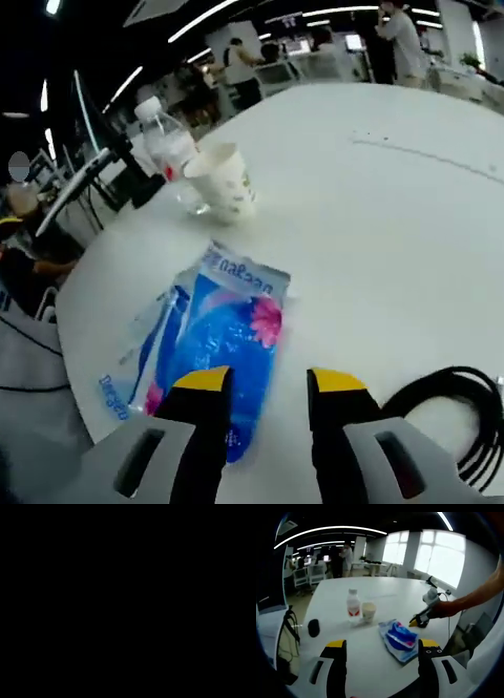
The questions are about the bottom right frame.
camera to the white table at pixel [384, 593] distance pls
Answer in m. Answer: 0.714 m
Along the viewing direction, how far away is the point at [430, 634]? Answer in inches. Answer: 15.0 in
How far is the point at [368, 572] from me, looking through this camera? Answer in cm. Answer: 359.5 cm
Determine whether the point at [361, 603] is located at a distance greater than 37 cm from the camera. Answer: yes
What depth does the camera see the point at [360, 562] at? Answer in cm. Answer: 317.3 cm
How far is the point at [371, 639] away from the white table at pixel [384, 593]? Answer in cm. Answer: 46.8 cm
